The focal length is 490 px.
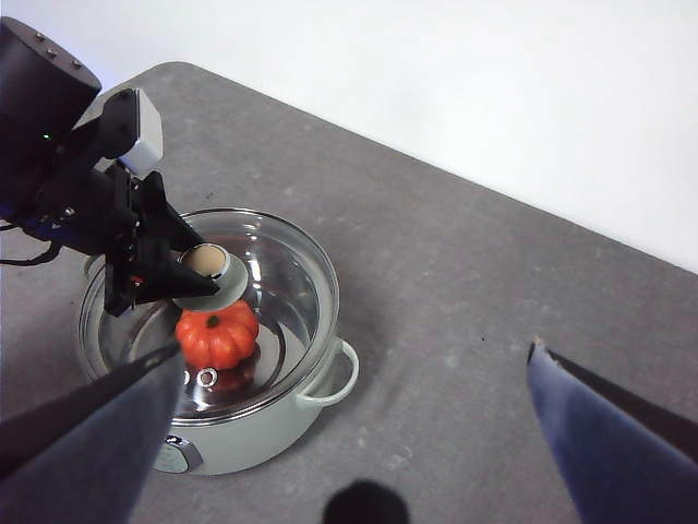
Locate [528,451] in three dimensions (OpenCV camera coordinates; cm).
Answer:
(18.6, 20.8, 53.8)

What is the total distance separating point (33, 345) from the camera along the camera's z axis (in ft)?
1.865

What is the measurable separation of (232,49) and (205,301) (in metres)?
0.646

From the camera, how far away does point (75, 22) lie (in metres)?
1.075

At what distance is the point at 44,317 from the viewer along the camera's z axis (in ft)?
1.947

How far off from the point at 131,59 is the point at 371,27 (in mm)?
603

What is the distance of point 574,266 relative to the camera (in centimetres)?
71.7

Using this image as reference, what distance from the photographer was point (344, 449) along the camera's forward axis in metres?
0.522

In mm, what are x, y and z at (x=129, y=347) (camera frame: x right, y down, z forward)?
(-239, 91, 518)

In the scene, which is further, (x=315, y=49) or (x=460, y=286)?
(x=315, y=49)

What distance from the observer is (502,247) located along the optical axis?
0.733 meters

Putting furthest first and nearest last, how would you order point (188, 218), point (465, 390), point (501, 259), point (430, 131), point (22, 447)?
point (430, 131)
point (501, 259)
point (465, 390)
point (188, 218)
point (22, 447)

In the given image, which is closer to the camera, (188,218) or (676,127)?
(188,218)

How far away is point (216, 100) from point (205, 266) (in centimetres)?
58.7

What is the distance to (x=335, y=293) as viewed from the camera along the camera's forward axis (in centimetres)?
48.0

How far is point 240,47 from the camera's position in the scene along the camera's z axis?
89.6 cm

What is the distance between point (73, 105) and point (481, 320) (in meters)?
0.511

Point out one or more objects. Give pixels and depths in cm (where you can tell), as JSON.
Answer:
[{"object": "glass lid", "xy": [289, 274]}, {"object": "pot", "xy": [263, 431], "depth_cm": 43.3}, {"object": "orange pumpkin", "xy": [219, 337], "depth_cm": 47.9}]
